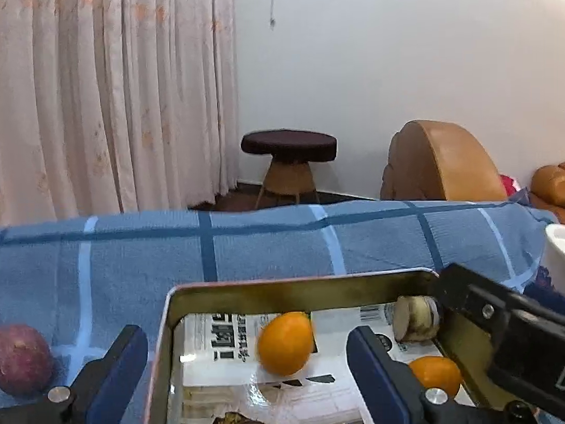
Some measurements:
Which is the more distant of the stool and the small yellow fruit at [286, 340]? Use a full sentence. In this photo, of the stool and the small yellow fruit at [286, 340], the more distant one is the stool.
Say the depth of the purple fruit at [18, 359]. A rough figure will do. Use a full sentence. The purple fruit at [18, 359] is at a depth of 151 millimeters.
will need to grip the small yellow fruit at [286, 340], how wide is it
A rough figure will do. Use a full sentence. The span of the small yellow fruit at [286, 340] from edge to edge is 41 millimeters.
